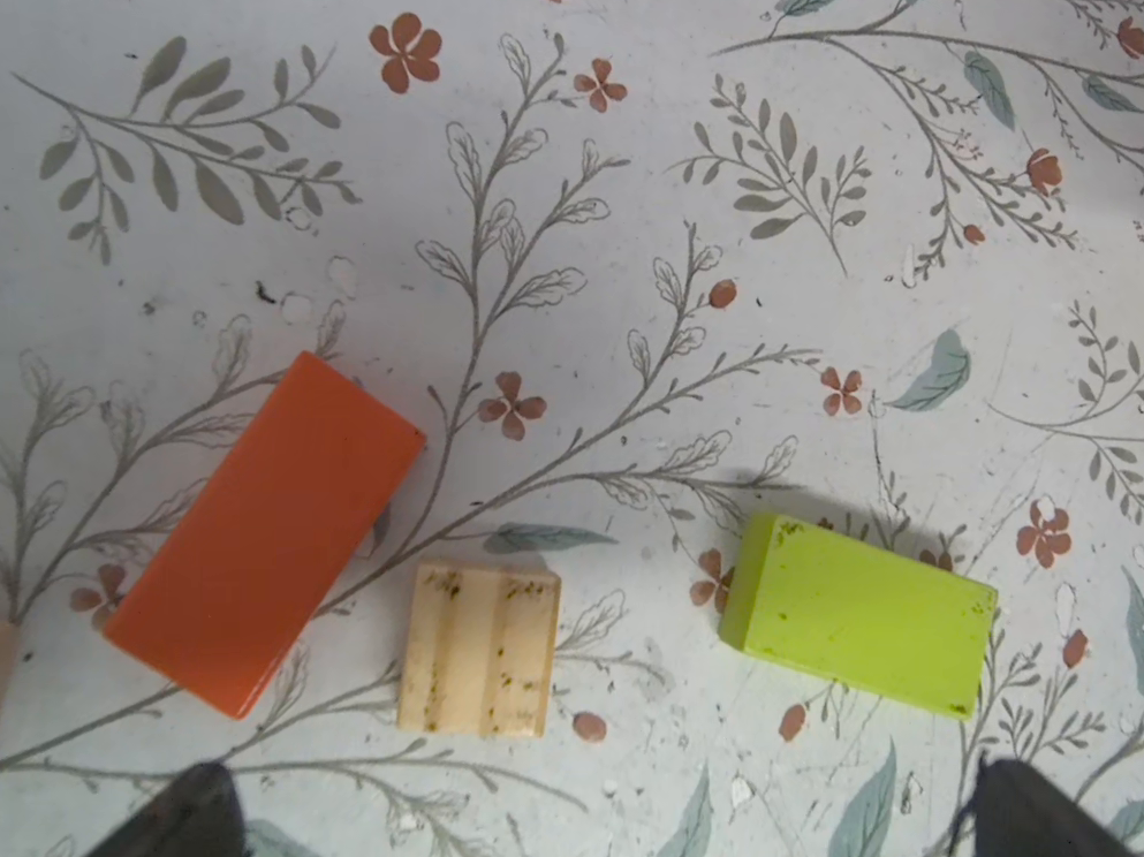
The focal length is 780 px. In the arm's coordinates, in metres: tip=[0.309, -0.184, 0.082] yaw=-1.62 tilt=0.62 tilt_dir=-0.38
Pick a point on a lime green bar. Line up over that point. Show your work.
Lime green bar: at (839, 609)
Going straight down, the gripper lands at: (537, 671)
Offset right in the image ≈ 0.068 m
Offset up in the image ≈ 0.008 m
Image right, in the arm's axes = (cos(yaw), sin(yaw)) = (cos(-1.62), sin(-1.62)) = (-0.049, -0.999)
Image up, in the arm's axes = (-sin(yaw), cos(yaw)) = (0.999, -0.049)
Move = offset right × image right + offset up × image up = 0.068 × (-0.049, -0.999) + 0.008 × (0.999, -0.049) = (0.005, -0.068) m
New position = tip + move = (0.309, -0.184) + (0.005, -0.068) = (0.314, -0.252) m
Distance to move = √(0.005² + (-0.068)²) = 0.068 m
Lined up before moving (within 0.02 m)? 0.068 ≥ 0.02, so no
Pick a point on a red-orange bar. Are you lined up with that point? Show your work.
Red-orange bar: at (217, 609)
Going straight down, the gripper lands at: (537, 671)
Offset right in the image ≈ -0.060 m
Offset up in the image ≈ 0.014 m
Image right, in the arm's axes = (cos(yaw), sin(yaw)) = (cos(-1.62), sin(-1.62)) = (-0.049, -0.999)
Image up, in the arm's axes = (-sin(yaw), cos(yaw)) = (0.999, -0.049)
Move = offset right × image right + offset up × image up = -0.060 × (-0.049, -0.999) + 0.014 × (0.999, -0.049) = (0.017, 0.059) m
New position = tip + move = (0.309, -0.184) + (0.017, 0.059) = (0.326, -0.125) m
Distance to move = √(0.017² + 0.059²) = 0.061 m
Lined up (within 0.02 m)? 0.061 ≥ 0.02, so no
